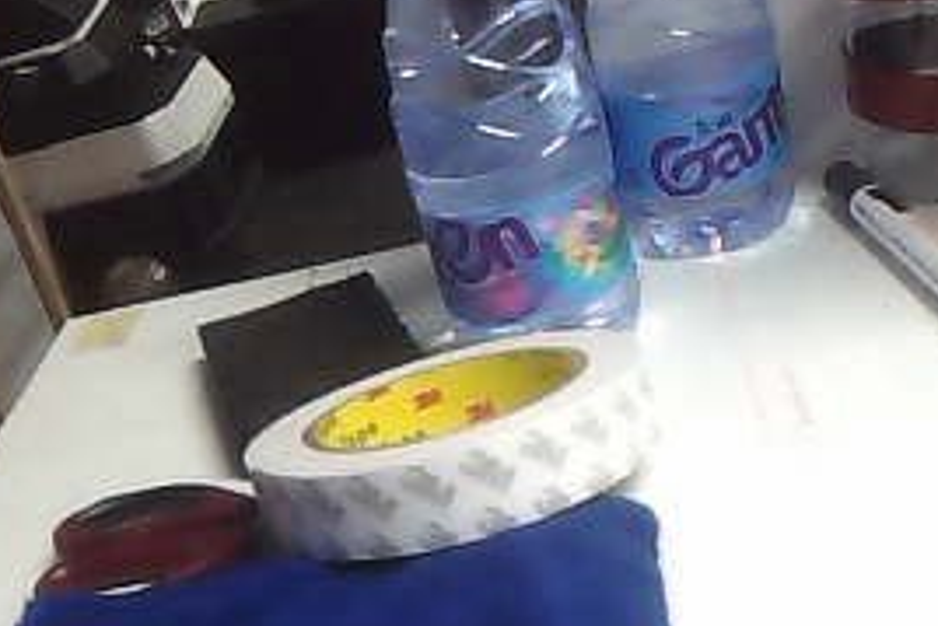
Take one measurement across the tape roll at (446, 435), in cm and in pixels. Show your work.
True size ≈ 10.9 cm
Edge pixels: (265, 511), (650, 383)
Apparent size = √((650 − 265)² + (511 − 383)²) = 406 px
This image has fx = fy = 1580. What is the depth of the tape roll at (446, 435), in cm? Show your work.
Distance = focal length × true size ÷ apparent size = 1580 × 10.9 ÷ 406 = 42.4 cm
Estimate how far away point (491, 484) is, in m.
0.40
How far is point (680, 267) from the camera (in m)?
0.56
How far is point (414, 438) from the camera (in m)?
0.41
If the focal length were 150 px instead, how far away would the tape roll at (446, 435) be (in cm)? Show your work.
Distance = focal length × true size ÷ apparent size = 150 × 10.9 ÷ 406 = 4.0 cm
